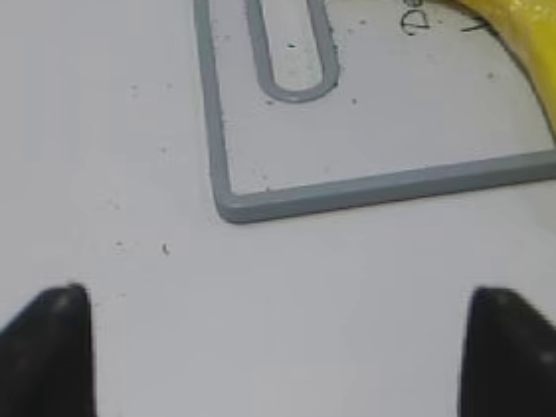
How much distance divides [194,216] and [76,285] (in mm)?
59

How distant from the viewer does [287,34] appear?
492mm

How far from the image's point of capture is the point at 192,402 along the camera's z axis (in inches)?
15.07

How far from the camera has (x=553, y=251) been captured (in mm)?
408

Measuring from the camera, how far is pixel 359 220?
1.400 ft

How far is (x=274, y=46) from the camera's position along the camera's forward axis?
0.488 meters

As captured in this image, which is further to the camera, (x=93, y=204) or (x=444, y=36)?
(x=444, y=36)

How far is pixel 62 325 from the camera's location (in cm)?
10.5

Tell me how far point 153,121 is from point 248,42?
0.216 ft

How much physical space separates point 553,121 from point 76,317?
0.346 metres

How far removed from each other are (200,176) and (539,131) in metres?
0.154

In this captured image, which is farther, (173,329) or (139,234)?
(139,234)

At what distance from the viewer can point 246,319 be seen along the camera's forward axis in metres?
0.402

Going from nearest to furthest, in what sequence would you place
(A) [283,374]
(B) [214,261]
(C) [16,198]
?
(A) [283,374] < (B) [214,261] < (C) [16,198]

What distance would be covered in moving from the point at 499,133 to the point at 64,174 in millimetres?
201

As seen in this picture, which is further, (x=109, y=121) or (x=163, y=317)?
(x=109, y=121)

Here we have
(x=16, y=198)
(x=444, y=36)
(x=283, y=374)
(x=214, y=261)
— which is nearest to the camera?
(x=283, y=374)

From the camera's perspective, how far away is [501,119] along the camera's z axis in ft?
1.460

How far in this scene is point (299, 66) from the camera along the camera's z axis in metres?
0.478

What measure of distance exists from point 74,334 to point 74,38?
42.3 centimetres

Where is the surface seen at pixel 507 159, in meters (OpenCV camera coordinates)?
(0.100, -0.022, 0.426)

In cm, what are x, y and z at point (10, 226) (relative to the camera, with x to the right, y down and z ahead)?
(-12.0, 0.8, 43.9)

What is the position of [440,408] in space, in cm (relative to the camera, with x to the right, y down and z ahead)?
(6.0, 7.3, 37.3)
